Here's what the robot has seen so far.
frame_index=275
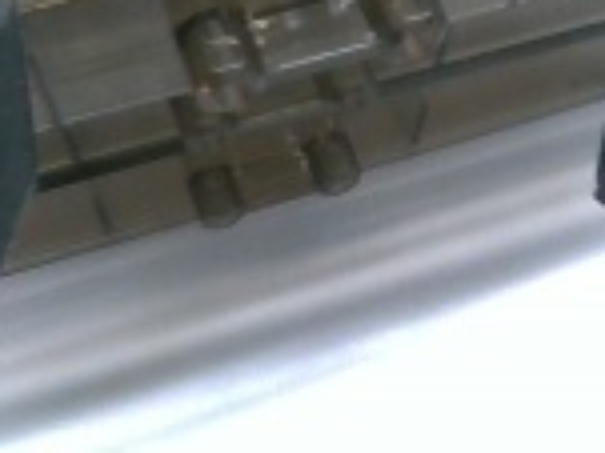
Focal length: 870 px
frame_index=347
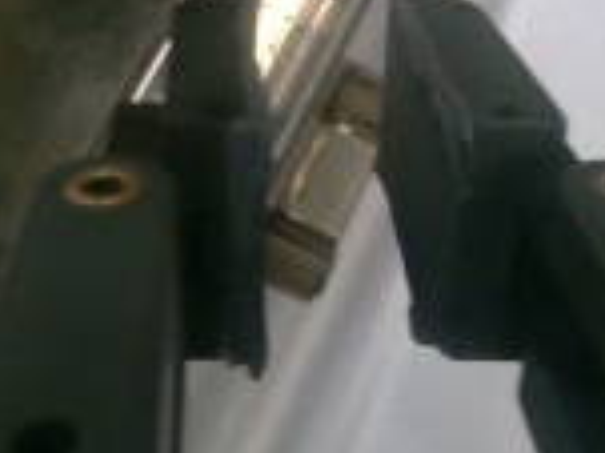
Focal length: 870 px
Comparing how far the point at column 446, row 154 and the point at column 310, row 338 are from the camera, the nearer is the point at column 446, row 154.
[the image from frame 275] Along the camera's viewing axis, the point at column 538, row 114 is 0.208 meters out.
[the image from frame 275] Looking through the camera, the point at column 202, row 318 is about 0.186 meters away.
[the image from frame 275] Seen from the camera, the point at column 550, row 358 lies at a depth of 0.186 meters.
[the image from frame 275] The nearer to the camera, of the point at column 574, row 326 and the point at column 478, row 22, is the point at column 478, row 22.
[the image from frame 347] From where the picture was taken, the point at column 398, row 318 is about 0.207 meters away.
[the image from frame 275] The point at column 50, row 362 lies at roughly 0.181 meters from the camera.
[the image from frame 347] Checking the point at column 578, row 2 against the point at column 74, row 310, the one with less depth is the point at column 74, row 310.
